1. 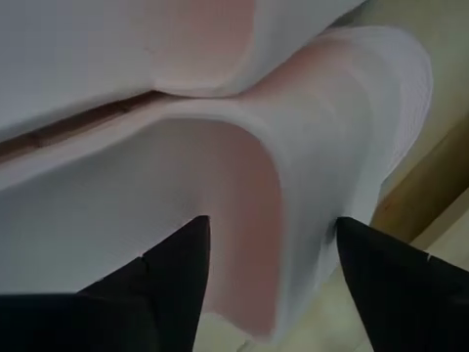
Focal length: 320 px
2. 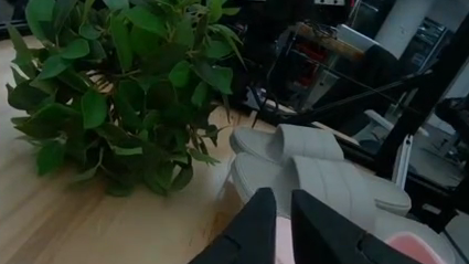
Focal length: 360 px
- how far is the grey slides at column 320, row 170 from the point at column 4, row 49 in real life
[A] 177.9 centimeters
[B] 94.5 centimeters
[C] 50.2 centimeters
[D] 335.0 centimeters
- [C] 50.2 centimeters
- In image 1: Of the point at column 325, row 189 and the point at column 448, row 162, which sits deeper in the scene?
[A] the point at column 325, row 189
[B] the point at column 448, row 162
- [B] the point at column 448, row 162
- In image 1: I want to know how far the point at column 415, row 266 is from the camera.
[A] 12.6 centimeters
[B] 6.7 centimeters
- [B] 6.7 centimeters
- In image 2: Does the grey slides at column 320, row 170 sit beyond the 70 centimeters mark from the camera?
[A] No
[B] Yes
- [A] No
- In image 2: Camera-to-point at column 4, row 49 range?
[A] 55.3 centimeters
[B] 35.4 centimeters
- [A] 55.3 centimeters
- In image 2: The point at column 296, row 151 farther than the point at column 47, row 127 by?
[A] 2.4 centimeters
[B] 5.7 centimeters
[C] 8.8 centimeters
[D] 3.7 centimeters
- [C] 8.8 centimeters
